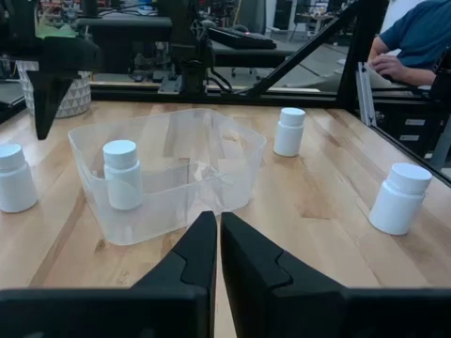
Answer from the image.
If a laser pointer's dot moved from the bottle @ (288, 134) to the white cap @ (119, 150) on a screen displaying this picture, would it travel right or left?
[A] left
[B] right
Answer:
[A]
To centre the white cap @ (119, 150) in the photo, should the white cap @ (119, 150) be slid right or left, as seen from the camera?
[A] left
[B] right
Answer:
[B]
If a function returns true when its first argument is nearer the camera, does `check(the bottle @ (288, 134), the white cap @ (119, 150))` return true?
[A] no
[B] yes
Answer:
[A]
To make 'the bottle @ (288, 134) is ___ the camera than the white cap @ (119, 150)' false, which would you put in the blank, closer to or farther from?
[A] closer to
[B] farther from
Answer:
[A]
